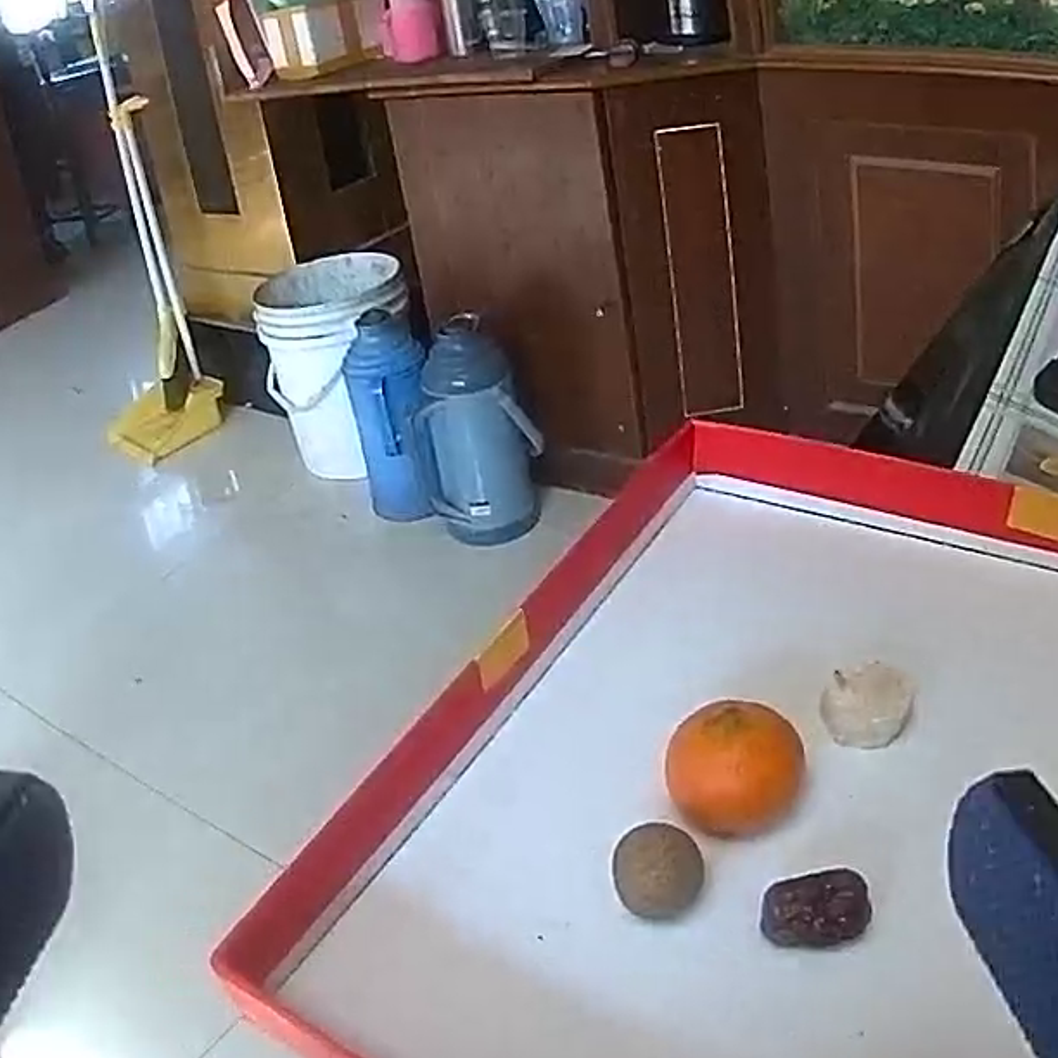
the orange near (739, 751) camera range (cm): 25.1
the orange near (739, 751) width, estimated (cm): 3.5
